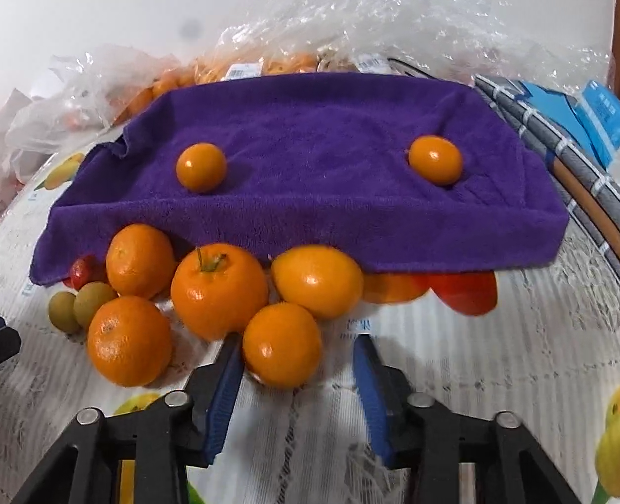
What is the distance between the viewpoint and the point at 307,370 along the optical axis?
0.106 m

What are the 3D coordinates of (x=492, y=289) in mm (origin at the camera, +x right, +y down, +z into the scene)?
(97, 19, 140)

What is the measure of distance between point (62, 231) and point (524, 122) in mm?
360

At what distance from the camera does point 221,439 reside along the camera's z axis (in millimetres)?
73

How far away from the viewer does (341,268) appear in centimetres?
12.2

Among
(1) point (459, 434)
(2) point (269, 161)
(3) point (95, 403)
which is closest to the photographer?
(1) point (459, 434)

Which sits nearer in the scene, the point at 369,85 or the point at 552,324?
the point at 552,324

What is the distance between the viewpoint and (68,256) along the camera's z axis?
16.0 cm

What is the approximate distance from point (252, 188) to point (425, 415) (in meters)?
0.169

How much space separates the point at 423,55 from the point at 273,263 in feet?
1.097

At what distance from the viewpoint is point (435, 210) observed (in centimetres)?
12.7

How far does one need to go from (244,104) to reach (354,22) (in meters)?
0.199

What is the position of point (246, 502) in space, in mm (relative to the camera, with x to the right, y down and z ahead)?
(-23, 94, 84)

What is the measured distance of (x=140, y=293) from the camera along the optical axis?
13.5 cm

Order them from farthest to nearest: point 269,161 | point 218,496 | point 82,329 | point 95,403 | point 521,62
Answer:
point 521,62
point 269,161
point 82,329
point 95,403
point 218,496

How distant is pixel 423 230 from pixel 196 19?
1.545 feet

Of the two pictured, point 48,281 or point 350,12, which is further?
point 350,12

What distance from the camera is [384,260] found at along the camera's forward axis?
14.6cm

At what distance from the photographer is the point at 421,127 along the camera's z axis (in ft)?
0.767

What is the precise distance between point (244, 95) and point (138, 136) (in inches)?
4.57

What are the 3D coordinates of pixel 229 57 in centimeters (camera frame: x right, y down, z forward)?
(-10.6, -27.0, 34.7)

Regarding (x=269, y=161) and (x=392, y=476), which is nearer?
(x=392, y=476)

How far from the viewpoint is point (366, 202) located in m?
0.130
